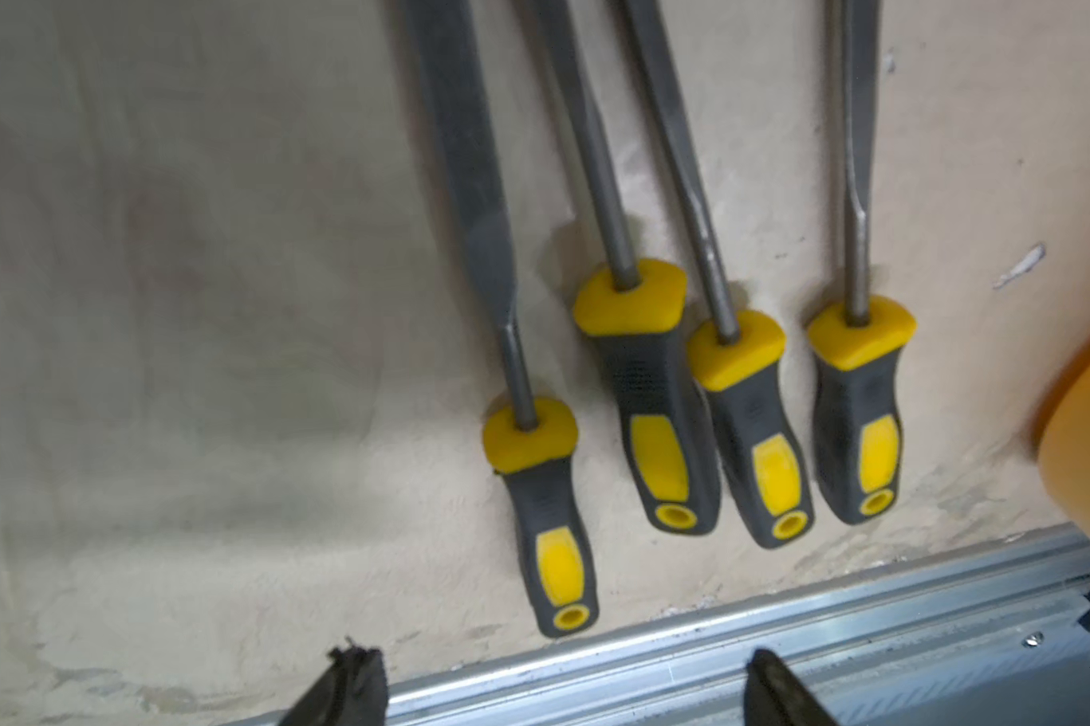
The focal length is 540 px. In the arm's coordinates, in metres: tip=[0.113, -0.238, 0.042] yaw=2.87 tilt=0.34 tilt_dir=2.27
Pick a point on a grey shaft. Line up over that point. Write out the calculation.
Grey shaft: pixel (659, 65)
Going straight down, the gripper lands at: (543, 591)
Gap right in the image ~ 0.021 m
Gap up in the image ~ 0.085 m
Image right, in the arm's axes = (cos(yaw), sin(yaw)) = (cos(2.87), sin(2.87)) = (-0.963, 0.268)
Image up, in the arm's axes = (-sin(yaw), cos(yaw)) = (-0.268, -0.963)
Move = gap right * image right + gap up * image up = 0.021 * (-0.963, 0.268) + 0.085 * (-0.268, -0.963) = (-0.043, -0.076) m
Goal = tip + move = (0.113, -0.238) + (-0.043, -0.076) = (0.070, -0.314) m
Distance to move = sqrt((-0.043)**2 + (-0.076)**2) = 0.087 m
Already lined up (within 0.02 m)? 0.087 >= 0.02, so no
